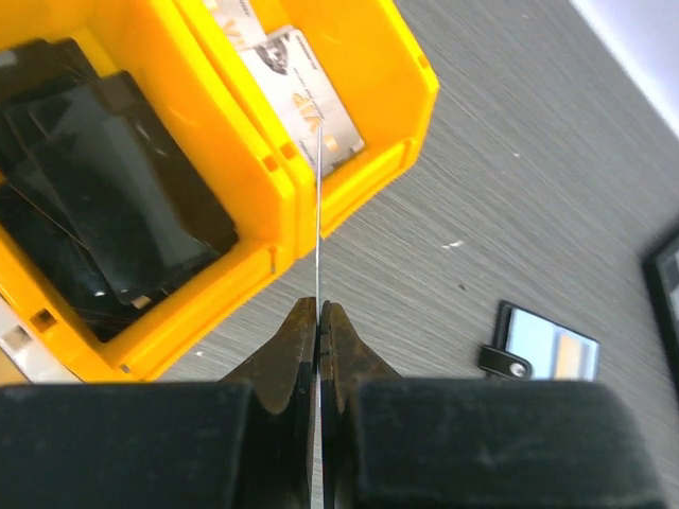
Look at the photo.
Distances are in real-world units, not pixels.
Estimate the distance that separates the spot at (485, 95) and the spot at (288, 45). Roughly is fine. About 20 centimeters
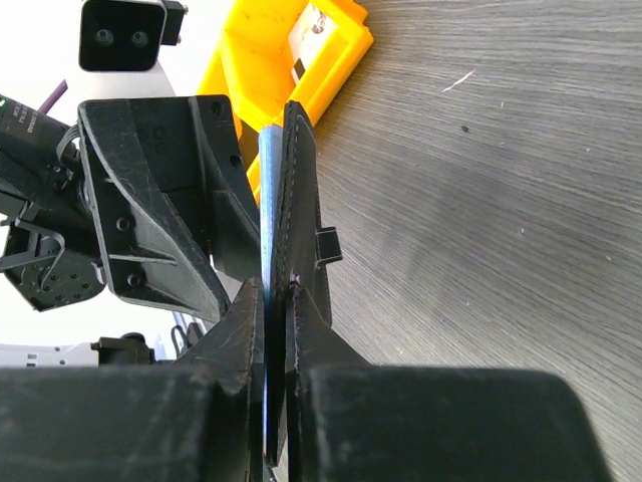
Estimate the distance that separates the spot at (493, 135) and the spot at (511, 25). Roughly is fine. About 7 centimeters
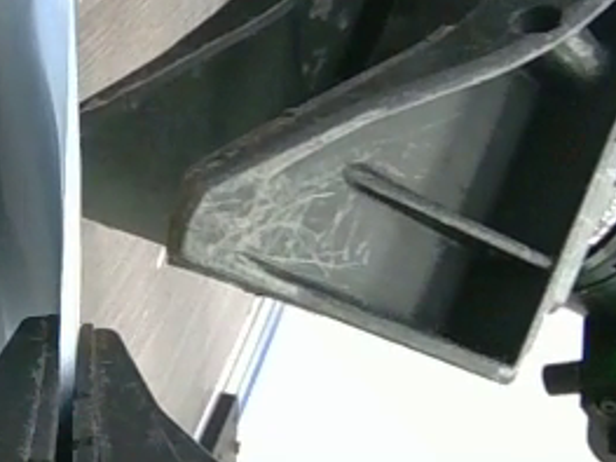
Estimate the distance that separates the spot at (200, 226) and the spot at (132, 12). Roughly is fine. About 23 centimeters
